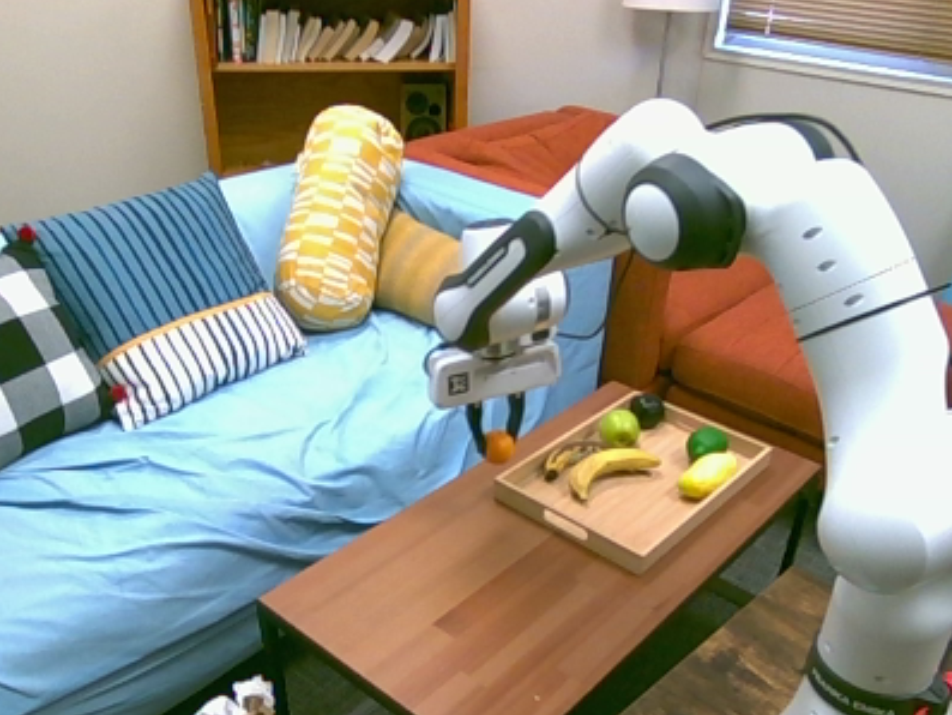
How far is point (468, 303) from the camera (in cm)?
112.7
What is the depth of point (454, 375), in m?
1.325
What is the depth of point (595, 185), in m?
0.954
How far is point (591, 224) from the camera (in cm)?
98.9
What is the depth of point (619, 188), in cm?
93.5
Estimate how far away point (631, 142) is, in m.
0.908
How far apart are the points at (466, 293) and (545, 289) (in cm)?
11.7
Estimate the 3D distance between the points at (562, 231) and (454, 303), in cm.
18.5
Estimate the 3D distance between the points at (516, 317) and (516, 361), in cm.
18.4
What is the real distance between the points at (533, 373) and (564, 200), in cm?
39.4
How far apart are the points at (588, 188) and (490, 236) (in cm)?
27.1
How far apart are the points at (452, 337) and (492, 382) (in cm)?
19.9
